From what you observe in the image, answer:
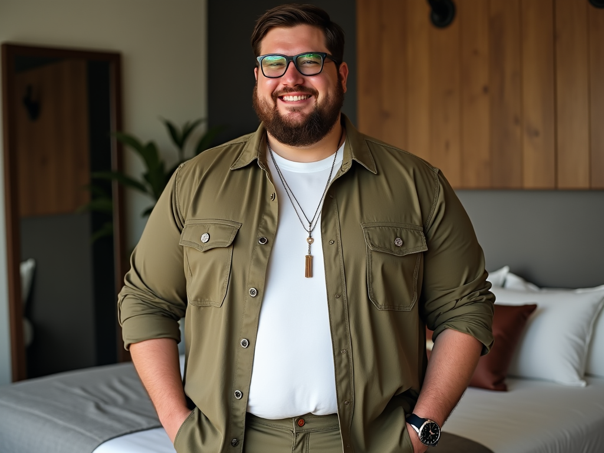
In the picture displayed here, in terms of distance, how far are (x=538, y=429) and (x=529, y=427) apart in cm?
3

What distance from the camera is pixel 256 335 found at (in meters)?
1.67

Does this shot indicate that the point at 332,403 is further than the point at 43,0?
No

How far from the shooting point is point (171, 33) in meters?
5.55

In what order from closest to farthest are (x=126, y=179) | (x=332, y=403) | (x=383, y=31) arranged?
(x=332, y=403) < (x=383, y=31) < (x=126, y=179)

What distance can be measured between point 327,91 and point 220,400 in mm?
806

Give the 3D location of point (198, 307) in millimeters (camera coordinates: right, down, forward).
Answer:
(-254, 197, 1731)

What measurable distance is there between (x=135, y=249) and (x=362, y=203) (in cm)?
63

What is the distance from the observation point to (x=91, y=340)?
5.09m

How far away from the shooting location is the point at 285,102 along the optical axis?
1.80 metres

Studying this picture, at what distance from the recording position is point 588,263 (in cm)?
335

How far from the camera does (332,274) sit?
5.49 ft

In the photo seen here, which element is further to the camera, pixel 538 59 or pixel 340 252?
pixel 538 59

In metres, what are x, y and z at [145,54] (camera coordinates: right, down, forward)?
(-1.20, -1.32, 5.42)

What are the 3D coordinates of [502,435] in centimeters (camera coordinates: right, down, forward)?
(73, 76, 257)

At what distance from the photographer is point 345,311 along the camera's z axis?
167 centimetres

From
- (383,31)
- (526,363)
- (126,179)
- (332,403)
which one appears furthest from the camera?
(126,179)

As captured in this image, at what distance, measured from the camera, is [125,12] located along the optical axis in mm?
5301

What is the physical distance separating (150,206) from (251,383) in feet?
13.0

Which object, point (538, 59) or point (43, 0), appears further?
point (43, 0)

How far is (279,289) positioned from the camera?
168 centimetres

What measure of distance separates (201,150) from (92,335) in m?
1.56

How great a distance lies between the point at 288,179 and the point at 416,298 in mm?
444
